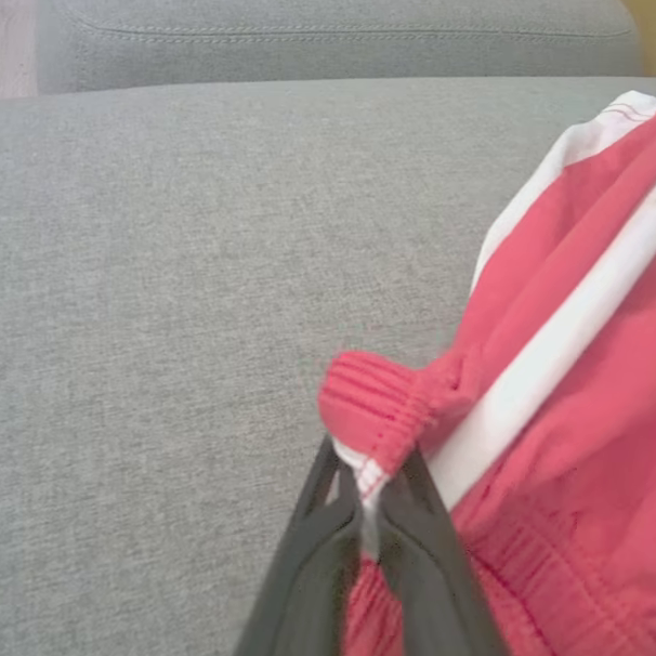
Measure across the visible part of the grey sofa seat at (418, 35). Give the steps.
True span ~ 53.7 cm
Edge pixels: (37, 35), (635, 35)
Span in pixels = 635 - 37 = 598 px
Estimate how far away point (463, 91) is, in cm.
30.1
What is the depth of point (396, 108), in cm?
27.6
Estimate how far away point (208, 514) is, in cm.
14.0
